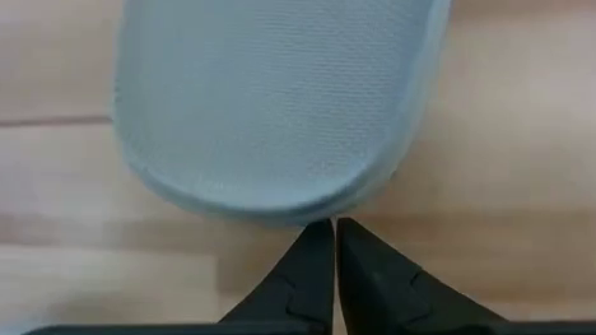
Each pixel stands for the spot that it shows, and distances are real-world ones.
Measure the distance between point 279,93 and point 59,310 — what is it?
0.354ft

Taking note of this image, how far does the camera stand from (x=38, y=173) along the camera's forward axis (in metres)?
0.148

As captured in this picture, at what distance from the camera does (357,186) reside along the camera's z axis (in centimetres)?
11.8

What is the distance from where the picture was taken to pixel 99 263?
14.2cm

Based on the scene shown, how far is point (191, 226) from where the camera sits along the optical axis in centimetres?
13.4

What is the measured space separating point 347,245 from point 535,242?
5.9 centimetres

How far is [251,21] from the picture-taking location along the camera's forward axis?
0.124 metres

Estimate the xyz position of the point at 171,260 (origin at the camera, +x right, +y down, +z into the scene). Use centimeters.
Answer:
(-4.1, 3.0, 13.6)

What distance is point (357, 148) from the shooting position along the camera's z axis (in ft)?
0.387

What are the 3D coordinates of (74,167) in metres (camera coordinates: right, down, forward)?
(-0.078, 0.000, 0.145)

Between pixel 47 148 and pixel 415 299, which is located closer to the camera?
pixel 415 299

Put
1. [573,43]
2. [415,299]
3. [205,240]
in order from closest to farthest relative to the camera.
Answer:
[415,299], [573,43], [205,240]

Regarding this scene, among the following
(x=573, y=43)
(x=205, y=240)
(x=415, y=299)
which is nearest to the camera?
(x=415, y=299)

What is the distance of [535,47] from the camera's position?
112mm

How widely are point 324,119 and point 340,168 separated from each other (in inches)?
0.60

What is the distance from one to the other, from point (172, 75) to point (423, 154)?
0.261ft

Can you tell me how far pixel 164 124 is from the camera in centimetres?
13.0

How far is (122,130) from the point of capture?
13.3 centimetres

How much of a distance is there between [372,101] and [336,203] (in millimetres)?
31

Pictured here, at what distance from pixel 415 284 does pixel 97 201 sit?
0.115m

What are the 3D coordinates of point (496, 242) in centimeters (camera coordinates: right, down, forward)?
(5.5, 2.1, 11.3)

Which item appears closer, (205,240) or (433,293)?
(433,293)

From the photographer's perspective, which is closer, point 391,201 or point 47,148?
point 391,201
